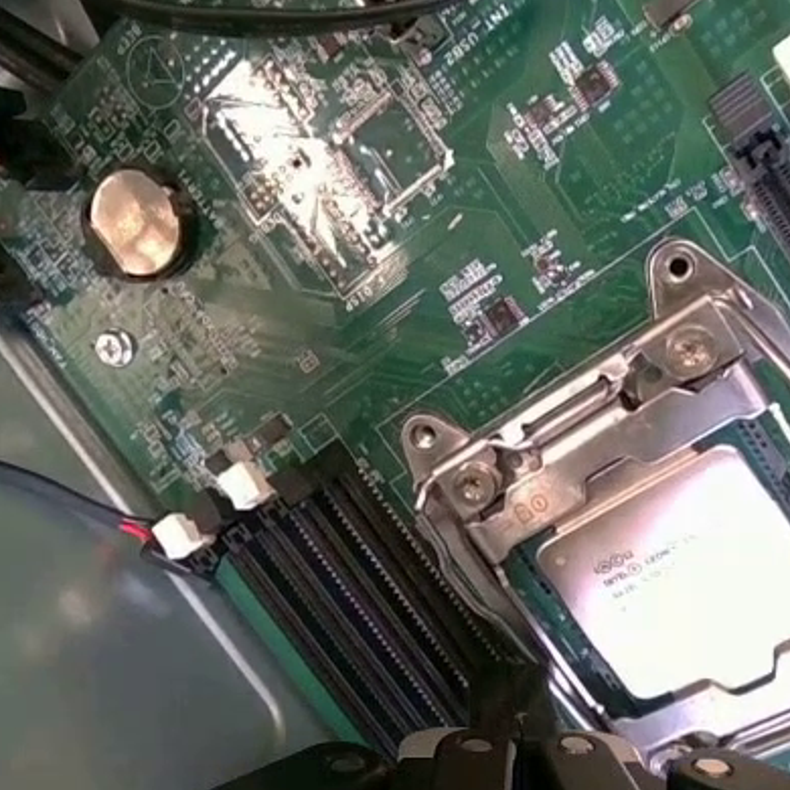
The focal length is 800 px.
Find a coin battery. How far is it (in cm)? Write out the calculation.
Pixel: (132, 221)
Edges: (108, 177), (168, 263)
Span in the image = √((168 − 108)² + (263 − 177)²) = 105 px
Actual span ≈ 2.0 cm
Depth = focal length × actual span / span in the image = 800 × 2.0 / 105 = 15.2 cm
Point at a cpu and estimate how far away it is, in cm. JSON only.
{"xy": [691, 570], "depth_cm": 14.4}
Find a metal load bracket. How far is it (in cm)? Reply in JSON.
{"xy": [481, 489], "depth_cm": 15.3}
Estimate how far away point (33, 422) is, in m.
0.168
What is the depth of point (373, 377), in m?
0.157
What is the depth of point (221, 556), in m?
0.167
